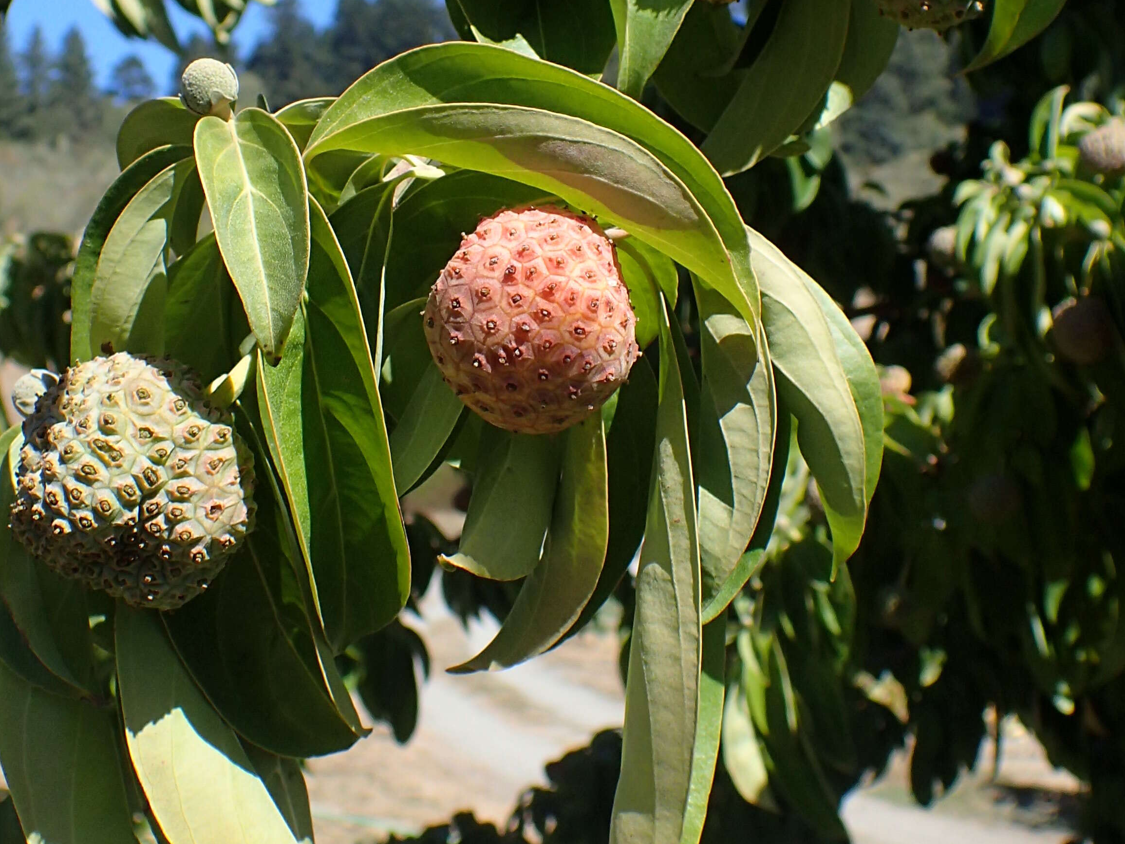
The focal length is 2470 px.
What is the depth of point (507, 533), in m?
0.309
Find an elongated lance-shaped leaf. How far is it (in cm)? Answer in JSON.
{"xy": [657, 710], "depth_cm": 29.0}
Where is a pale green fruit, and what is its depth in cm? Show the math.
Pixel: (131, 481)
Endpoints: (67, 368), (195, 593)
Size in pixels = sqrt((195 - 67)^2 + (593 - 368)^2) = 259 px
True size ≈ 3.1 cm
Depth = focal length * true size / size in pixels = 2470 * 3.1 / 259 = 29.6 cm
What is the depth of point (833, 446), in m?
0.320
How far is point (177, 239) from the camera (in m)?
0.316
